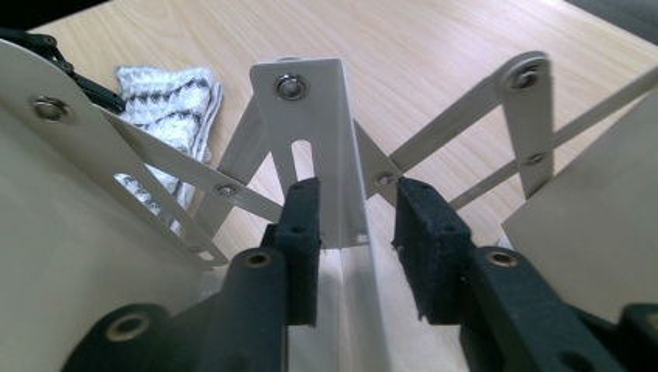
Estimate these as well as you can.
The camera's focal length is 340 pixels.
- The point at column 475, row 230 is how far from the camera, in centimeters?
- 22.4 centimeters
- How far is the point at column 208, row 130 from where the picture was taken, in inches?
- 9.9 inches
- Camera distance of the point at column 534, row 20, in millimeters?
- 334 millimeters
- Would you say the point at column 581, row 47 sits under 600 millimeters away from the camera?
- yes
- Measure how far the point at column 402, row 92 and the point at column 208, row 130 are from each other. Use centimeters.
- 16.2 centimeters
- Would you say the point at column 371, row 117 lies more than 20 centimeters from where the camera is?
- yes
